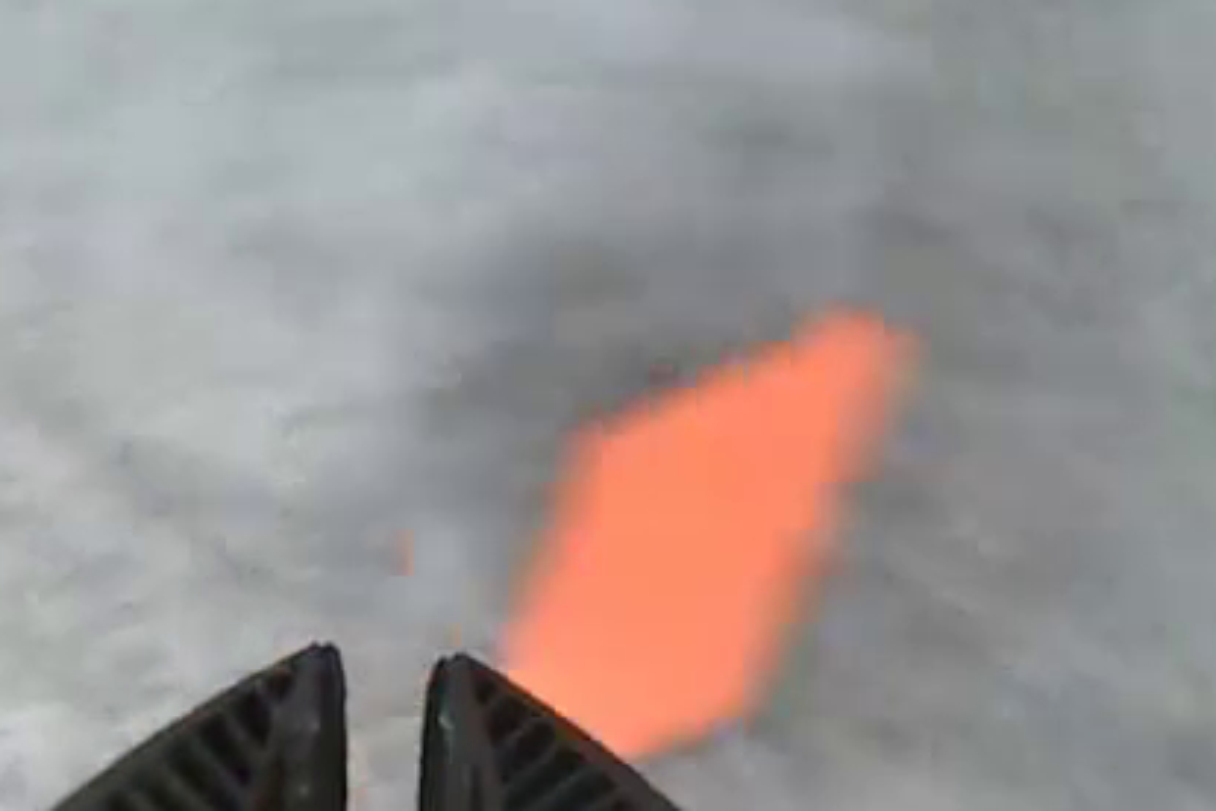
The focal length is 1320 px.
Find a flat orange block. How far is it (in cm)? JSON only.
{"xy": [694, 542], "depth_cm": 16.2}
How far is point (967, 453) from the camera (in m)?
0.161
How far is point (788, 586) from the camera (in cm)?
16.3
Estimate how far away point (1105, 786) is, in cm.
16.7
